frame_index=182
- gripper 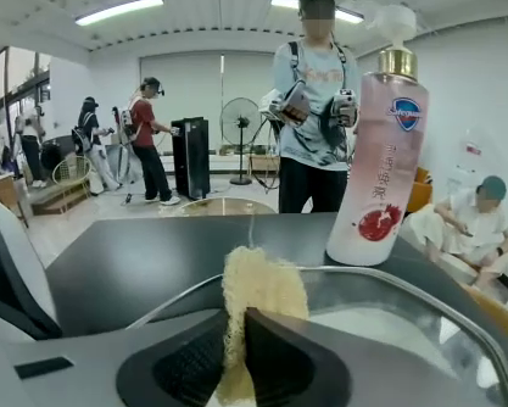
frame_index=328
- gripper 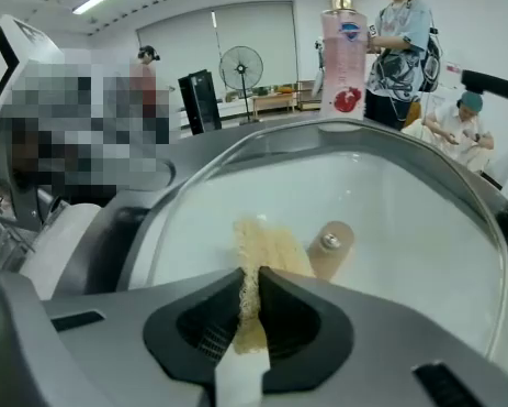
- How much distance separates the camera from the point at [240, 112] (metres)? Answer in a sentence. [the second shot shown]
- The image puts the point at [240, 112] at a depth of 3.66 m.
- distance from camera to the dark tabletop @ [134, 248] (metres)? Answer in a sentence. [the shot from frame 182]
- From the lens, the dark tabletop @ [134, 248] is about 0.20 m away.
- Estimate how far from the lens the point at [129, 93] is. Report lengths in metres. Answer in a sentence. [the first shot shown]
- Along the camera's viewing axis, the point at [129, 93] is 3.18 m out.
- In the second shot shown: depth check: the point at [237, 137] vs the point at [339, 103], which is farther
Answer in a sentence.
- In terms of distance to the camera, between the point at [237, 137] and the point at [339, 103] the larger belongs to the point at [237, 137].
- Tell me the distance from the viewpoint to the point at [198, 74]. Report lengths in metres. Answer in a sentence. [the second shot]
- The distance from the camera to the point at [198, 74] is 1.71 m.
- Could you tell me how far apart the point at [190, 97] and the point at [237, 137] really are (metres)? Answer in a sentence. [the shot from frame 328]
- Measured point to point, the point at [190, 97] and the point at [237, 137] are 2.41 m apart.
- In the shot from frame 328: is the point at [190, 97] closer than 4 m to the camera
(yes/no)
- yes
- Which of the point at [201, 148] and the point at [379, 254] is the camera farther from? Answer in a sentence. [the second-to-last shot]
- Of the point at [201, 148] and the point at [379, 254], the one with the larger depth is the point at [201, 148].
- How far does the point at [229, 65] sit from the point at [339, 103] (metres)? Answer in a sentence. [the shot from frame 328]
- The direct distance between the point at [339, 103] and the point at [229, 65] works out to 3.23 m.
